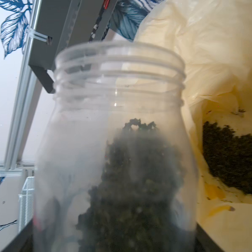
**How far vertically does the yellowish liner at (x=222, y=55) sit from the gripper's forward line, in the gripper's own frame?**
up by 7.8 cm

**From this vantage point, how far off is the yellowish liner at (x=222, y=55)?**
around 20.6 cm

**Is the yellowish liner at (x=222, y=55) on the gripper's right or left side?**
right

